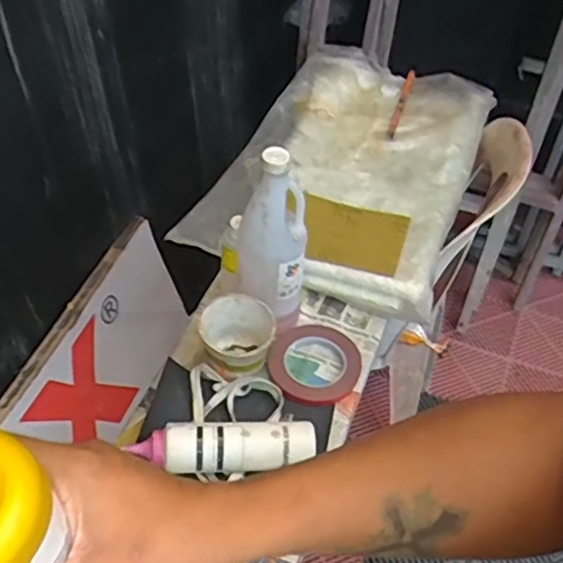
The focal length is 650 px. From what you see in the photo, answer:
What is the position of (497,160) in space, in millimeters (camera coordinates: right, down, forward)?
(383, -210, 1175)

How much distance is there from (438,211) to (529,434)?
70.7cm

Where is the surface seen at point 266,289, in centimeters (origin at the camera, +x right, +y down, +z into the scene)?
(-1.8, 1.2, 83.6)

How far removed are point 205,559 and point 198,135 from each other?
1.335 m

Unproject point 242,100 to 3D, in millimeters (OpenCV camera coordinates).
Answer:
(-94, -447, 1723)

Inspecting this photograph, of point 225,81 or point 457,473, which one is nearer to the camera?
point 457,473

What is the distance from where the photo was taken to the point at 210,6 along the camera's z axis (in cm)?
148.4

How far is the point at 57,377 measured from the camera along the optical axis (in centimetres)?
113.9

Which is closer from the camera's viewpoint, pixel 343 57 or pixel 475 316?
pixel 343 57

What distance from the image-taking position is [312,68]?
4.134 feet

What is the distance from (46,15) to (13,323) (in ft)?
1.524

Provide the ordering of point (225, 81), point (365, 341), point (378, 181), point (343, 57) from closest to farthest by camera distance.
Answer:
1. point (365, 341)
2. point (378, 181)
3. point (343, 57)
4. point (225, 81)

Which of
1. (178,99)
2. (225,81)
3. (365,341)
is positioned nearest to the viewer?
(365,341)

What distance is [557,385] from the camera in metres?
1.754

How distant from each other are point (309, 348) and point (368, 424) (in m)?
0.766

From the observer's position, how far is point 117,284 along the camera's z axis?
1.304 m

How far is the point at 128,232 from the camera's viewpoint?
132.8 centimetres

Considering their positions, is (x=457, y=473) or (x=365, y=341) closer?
(x=457, y=473)

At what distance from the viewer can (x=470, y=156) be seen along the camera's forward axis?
1148 mm

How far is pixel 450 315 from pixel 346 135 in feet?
2.733

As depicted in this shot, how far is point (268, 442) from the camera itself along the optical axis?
0.715 metres

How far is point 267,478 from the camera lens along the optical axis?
0.353 meters

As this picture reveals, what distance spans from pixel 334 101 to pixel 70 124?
459mm
